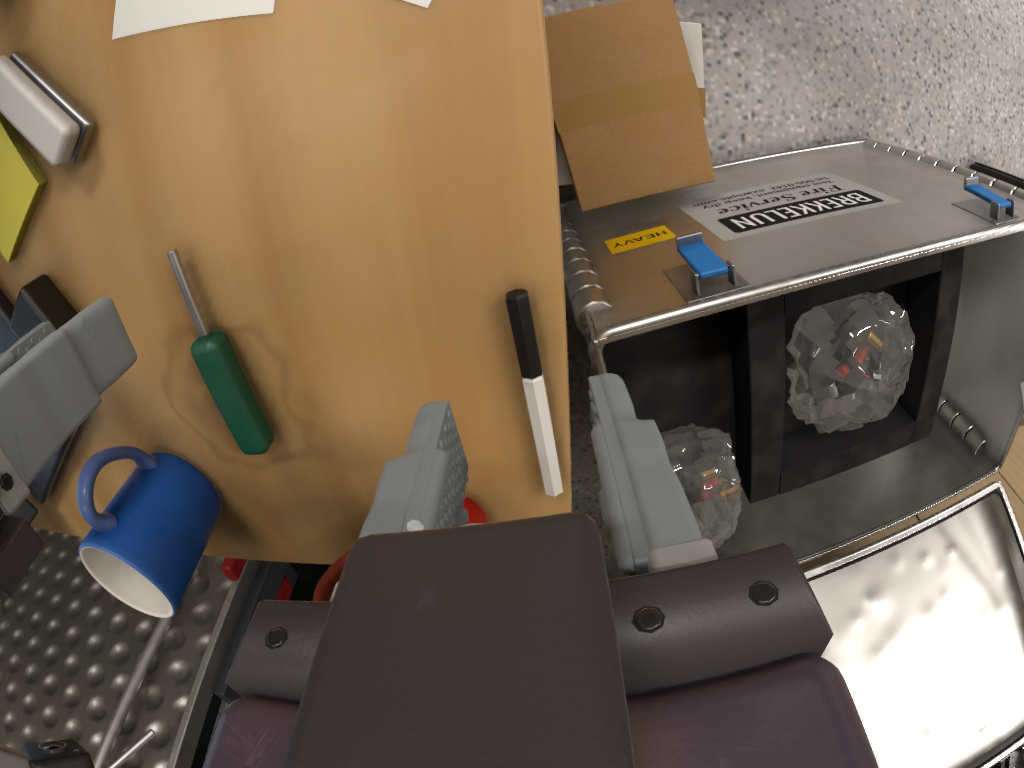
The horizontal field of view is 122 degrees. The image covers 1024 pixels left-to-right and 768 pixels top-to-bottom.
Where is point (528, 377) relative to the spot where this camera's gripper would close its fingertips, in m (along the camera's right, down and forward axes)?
(0.004, -0.016, 0.078)

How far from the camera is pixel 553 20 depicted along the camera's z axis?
1.730 ft

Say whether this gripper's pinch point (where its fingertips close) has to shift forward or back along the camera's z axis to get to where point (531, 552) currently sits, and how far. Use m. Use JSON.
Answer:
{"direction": "back", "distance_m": 0.108}

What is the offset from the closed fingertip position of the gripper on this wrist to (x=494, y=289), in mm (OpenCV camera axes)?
(-13, -57, 64)

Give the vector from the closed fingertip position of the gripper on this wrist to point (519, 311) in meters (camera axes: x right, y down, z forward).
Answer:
(-0.001, -0.046, 0.058)

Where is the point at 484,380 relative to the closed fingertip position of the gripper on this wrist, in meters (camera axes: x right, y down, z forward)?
(-0.019, -0.015, 0.092)

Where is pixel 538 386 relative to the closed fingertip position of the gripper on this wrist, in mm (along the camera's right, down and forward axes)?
(9, -12, 82)

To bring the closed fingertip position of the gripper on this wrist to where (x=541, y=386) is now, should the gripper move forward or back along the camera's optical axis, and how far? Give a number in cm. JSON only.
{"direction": "forward", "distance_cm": 8.3}

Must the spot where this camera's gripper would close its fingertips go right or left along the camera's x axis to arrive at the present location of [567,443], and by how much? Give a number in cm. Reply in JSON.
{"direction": "right", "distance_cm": 2.8}

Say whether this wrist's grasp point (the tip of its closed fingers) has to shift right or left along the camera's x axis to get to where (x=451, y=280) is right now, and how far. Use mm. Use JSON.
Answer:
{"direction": "left", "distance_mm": 33}

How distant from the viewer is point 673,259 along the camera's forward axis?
0.528 meters

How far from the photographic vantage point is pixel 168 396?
10.05 inches

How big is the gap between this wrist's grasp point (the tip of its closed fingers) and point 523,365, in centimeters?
7.9

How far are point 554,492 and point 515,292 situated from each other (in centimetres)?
12.5

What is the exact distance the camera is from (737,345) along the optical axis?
21.25 inches

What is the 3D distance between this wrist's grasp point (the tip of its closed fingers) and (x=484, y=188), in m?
0.106

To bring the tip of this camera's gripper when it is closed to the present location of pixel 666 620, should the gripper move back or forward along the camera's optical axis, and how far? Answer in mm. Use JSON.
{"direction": "back", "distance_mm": 98}

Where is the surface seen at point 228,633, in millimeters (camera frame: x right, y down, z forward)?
(-483, 425, 642)
